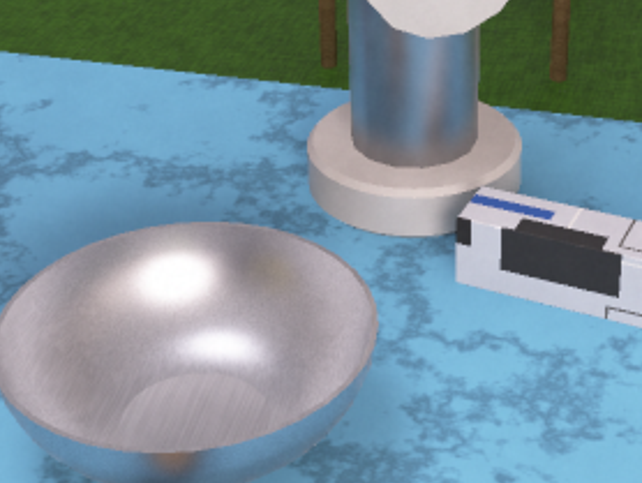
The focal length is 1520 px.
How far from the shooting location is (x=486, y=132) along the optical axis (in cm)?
96.8

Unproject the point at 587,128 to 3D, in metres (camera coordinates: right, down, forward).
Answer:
(0.183, -0.078, 1.040)

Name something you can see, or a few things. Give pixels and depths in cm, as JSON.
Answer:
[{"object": "bowl", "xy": [185, 354], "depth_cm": 83.1}]

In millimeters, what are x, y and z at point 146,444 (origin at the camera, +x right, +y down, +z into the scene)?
(-87, 101, 775)

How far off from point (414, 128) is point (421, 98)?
0.021 m

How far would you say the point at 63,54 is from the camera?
8.519ft

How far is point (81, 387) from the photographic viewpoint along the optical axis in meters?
0.801

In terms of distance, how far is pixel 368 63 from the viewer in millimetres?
908

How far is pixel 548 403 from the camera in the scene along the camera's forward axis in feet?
2.610

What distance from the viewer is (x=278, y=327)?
827mm

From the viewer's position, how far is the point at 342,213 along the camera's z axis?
93.9 cm

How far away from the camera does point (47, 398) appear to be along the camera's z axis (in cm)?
77.9
